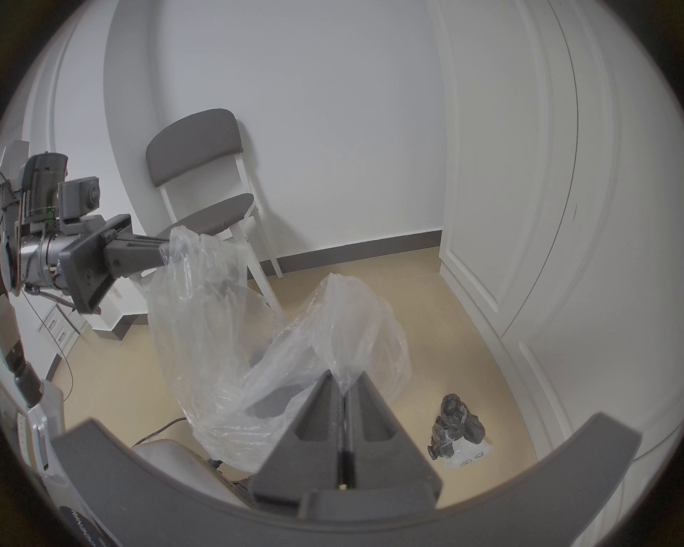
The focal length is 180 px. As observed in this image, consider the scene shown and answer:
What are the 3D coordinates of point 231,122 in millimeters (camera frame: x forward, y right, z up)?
(474, -392, 540)

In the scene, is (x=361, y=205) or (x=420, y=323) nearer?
(x=420, y=323)

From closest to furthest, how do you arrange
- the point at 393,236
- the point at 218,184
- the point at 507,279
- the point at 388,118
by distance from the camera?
the point at 507,279
the point at 388,118
the point at 218,184
the point at 393,236

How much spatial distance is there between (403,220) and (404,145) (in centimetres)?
32.8

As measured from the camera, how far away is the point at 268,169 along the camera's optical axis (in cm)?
63.6

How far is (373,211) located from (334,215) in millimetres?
170

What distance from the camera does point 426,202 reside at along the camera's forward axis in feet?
2.485

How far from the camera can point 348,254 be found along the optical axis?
89.2 cm

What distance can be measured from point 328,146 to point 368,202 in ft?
0.908

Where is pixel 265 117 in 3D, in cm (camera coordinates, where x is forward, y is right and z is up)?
(51.3, -27.8, 57.4)

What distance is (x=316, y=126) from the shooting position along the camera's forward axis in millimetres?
555

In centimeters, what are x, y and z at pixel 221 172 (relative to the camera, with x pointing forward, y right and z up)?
(60.6, -49.3, 41.8)

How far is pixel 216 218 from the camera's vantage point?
14.29 inches

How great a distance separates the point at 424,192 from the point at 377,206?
8.71 inches

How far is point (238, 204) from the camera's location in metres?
0.431

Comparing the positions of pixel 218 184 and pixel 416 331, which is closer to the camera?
pixel 416 331

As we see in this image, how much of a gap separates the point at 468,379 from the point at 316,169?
852mm

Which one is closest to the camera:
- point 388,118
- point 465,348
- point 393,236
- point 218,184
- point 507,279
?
point 507,279

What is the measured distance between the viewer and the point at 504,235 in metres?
0.322

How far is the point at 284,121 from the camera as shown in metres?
0.533

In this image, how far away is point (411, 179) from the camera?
692mm

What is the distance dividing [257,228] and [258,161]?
289 mm
